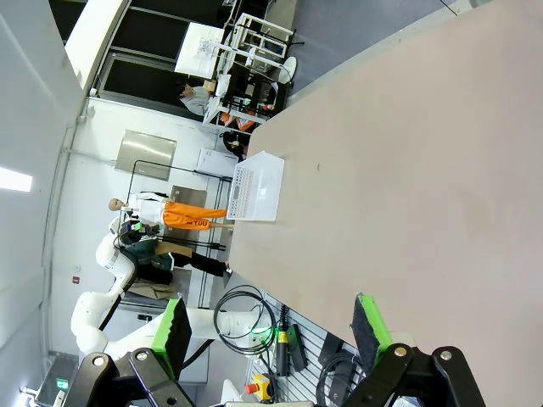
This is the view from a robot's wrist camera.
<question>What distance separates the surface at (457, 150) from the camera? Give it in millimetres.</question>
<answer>392</answer>
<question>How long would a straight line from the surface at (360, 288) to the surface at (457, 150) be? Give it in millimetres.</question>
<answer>296</answer>
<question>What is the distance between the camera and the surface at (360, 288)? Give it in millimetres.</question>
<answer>540</answer>
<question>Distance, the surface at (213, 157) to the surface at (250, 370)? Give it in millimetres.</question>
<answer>3505</answer>
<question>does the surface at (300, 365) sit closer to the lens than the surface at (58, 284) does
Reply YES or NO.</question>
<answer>YES</answer>
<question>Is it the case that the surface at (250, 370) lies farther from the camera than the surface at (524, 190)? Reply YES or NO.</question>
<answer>YES</answer>
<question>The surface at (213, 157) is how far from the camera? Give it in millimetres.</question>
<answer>4266</answer>
